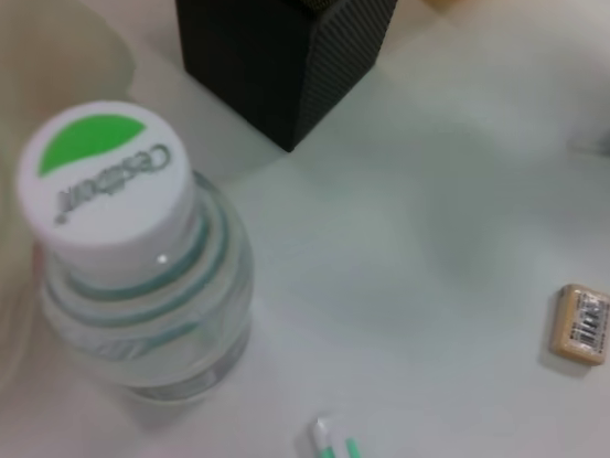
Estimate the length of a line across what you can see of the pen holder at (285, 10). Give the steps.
Real size ~ 9.5 cm
Edges: (181, 39), (383, 39)
Apparent size = 383 - 181 = 202 px
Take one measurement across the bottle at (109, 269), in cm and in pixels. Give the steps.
Real size ~ 5.5 cm
Edges: (45, 315), (217, 192)
Apparent size = sqrt((217 - 45)**2 + (315 - 192)**2) = 211 px
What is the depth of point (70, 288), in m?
0.160
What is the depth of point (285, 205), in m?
0.323
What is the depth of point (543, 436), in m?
0.300
